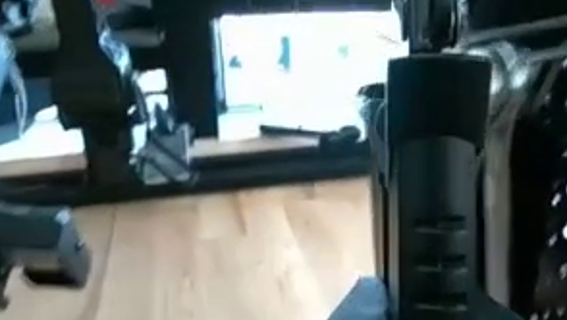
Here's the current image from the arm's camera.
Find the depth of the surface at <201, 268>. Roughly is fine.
The z-distance from the camera to the surface at <201, 268> is 22 inches.

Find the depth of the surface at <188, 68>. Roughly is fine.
The z-distance from the camera to the surface at <188, 68> is 41 inches.

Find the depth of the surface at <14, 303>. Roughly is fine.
The z-distance from the camera to the surface at <14, 303> is 21 inches.

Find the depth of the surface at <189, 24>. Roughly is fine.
The z-distance from the camera to the surface at <189, 24> is 40 inches.

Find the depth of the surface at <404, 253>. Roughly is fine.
The z-distance from the camera to the surface at <404, 253> is 3 inches.

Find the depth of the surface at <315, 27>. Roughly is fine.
The z-distance from the camera to the surface at <315, 27> is 41 inches.

